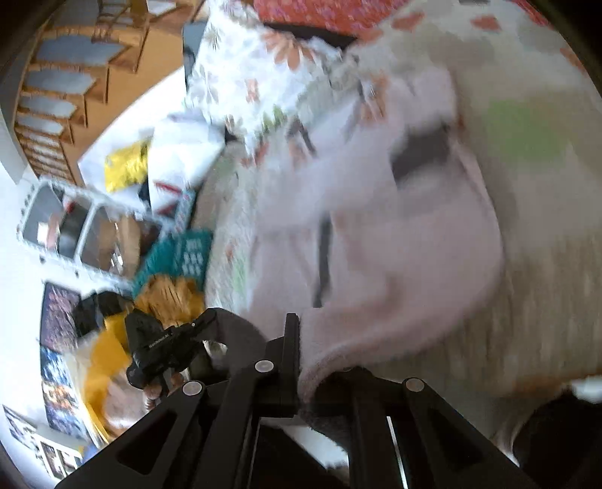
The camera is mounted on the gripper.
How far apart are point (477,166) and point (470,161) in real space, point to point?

Straight line: 1.0 centimetres.

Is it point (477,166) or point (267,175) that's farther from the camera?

That's point (267,175).

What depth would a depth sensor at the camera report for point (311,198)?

It's roughly 35.5 centimetres from the lens.

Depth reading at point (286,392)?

It's 7.2 centimetres away.

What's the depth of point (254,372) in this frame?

Close to 7.7 centimetres.

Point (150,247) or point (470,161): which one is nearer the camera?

It looks like point (470,161) is nearer.

